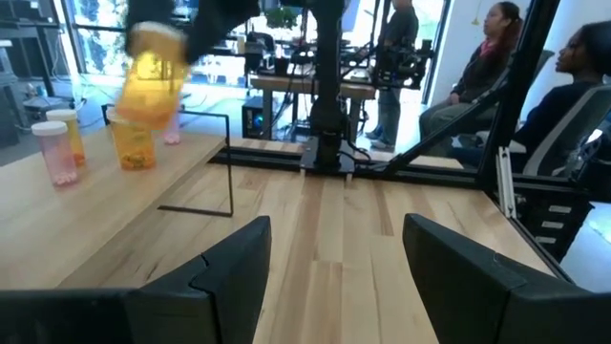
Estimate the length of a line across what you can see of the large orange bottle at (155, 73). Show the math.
Real size ≈ 7.0 cm
Edges: (145, 123), (165, 26)
Apparent size = √((165 - 145)² + (123 - 26)²) = 99 px
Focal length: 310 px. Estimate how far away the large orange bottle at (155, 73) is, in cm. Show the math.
Depth = focal length · real size / apparent size = 310 · 7.0 / 99 = 21.9 cm
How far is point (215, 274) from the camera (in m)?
0.06
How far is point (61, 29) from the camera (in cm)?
366.7
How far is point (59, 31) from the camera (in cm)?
365.5
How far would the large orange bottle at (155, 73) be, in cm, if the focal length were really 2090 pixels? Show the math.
Depth = focal length · real size / apparent size = 2090 · 7.0 / 99 = 147.8 cm
